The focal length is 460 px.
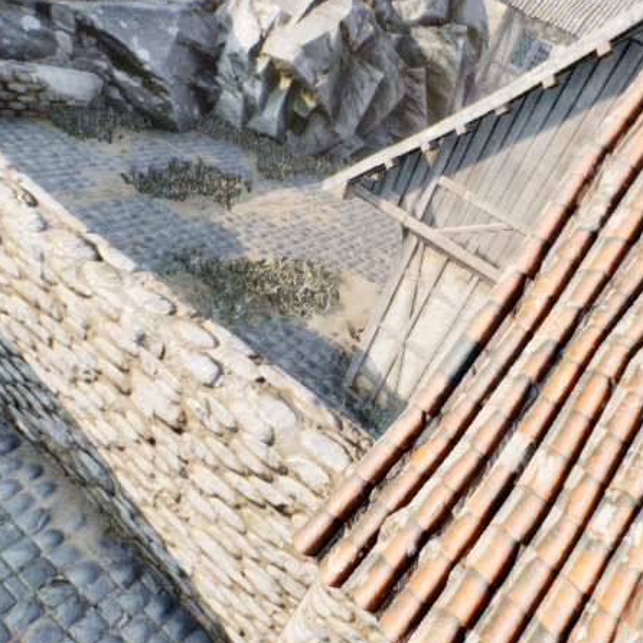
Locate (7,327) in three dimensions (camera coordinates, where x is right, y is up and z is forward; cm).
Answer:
(-275, -7, 448)

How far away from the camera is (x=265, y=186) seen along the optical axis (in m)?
12.3

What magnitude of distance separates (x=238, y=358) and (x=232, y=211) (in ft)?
27.5

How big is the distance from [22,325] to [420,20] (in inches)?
624

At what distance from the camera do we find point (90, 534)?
4.84m

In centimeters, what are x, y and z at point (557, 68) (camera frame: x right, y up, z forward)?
(202, 215, 380)

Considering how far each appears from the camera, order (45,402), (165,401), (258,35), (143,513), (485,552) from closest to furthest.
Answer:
(485,552), (165,401), (143,513), (45,402), (258,35)

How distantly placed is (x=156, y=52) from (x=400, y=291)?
1001cm

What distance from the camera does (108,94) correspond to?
12363 millimetres

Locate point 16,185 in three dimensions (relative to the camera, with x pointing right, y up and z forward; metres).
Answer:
(-2.31, 1.03, 3.90)

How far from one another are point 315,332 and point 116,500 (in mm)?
4411

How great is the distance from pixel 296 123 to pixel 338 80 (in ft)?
5.87

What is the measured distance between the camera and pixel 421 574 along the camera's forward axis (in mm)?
2066

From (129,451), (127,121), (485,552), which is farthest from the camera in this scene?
(127,121)

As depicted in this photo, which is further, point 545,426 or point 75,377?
point 75,377

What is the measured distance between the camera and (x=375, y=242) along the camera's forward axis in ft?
38.6

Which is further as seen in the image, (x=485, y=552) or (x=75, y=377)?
(x=75, y=377)

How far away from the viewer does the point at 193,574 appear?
4.09 metres

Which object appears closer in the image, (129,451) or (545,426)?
(545,426)

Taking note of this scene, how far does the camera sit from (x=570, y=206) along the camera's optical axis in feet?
7.77

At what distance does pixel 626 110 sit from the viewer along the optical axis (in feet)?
7.99

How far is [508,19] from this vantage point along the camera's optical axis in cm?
1814

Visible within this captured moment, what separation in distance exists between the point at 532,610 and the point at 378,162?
443 centimetres
